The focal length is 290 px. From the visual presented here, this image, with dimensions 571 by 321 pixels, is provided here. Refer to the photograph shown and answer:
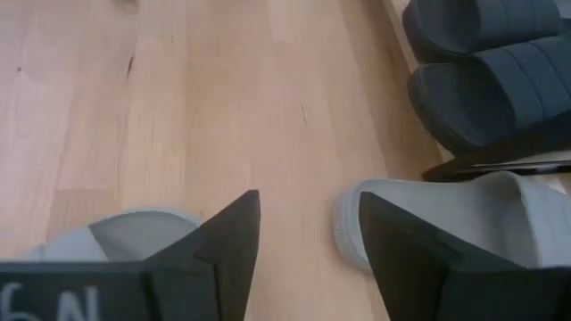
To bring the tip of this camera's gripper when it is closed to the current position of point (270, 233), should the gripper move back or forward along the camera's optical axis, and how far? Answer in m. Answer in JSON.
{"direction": "forward", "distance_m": 0.128}

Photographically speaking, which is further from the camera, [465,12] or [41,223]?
[465,12]

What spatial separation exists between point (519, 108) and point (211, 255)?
256mm

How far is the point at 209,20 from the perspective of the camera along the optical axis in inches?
12.38

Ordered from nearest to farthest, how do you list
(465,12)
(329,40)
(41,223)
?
1. (41,223)
2. (465,12)
3. (329,40)

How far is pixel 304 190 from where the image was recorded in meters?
0.26

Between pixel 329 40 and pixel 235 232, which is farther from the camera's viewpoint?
pixel 329 40

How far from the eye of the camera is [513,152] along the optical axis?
20.4cm

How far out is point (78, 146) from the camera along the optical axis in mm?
235

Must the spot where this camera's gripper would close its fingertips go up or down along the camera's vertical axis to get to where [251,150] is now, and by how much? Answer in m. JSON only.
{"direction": "up", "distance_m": 0.026}

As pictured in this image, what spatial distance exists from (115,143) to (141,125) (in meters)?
0.03

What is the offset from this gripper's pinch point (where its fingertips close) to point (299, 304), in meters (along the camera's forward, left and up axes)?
(0.110, -0.001, -0.092)

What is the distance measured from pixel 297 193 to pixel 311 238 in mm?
40

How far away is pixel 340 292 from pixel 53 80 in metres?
0.30

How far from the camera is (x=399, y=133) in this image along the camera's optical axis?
303 mm

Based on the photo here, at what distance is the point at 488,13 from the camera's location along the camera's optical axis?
262mm

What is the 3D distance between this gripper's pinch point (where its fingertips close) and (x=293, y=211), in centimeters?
14.2

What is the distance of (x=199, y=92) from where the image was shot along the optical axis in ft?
0.91

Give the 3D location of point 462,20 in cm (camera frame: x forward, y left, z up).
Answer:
(28.1, -17.4, 13.6)

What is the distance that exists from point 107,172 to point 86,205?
0.095ft

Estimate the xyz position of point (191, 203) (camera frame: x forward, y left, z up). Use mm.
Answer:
(234, 75, -36)

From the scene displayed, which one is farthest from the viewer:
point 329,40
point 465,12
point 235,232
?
point 329,40

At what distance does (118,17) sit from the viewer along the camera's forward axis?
0.29 m

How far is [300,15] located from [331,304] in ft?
1.01

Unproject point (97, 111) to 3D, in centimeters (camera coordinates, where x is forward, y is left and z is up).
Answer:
(25.0, 16.2, 4.1)

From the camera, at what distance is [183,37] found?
0.30m

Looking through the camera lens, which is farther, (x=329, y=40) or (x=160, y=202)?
(x=329, y=40)
